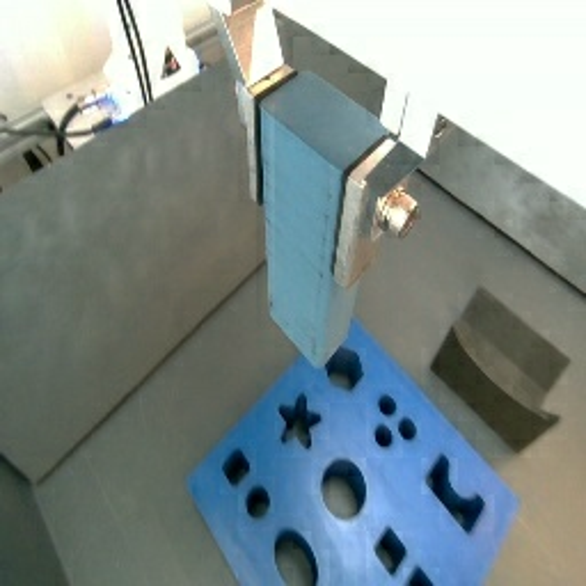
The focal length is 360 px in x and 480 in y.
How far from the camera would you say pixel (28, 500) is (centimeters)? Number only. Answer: 36.6
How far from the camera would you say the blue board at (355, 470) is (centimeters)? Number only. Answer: 35.6
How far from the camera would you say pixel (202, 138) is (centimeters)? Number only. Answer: 45.9
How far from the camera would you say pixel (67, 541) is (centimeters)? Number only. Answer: 35.9
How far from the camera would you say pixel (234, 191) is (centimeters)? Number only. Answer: 48.8
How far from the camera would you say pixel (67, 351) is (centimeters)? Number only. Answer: 39.0
